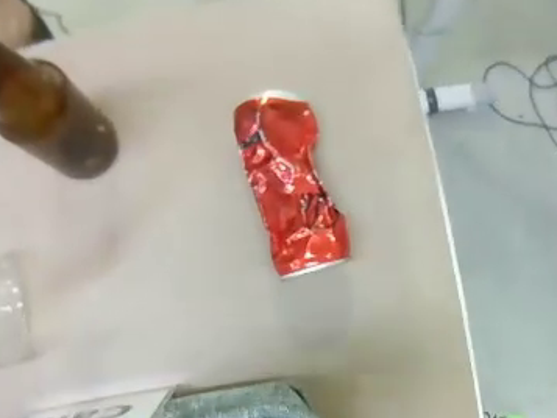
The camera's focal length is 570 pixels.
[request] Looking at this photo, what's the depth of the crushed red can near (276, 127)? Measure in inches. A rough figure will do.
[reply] About 14 inches.
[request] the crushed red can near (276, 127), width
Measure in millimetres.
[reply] Close to 44 millimetres.
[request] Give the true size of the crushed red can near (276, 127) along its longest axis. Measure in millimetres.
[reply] About 122 millimetres.
